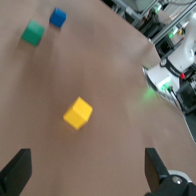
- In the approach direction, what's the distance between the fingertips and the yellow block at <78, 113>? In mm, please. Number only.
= 313
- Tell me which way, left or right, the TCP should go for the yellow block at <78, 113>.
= left
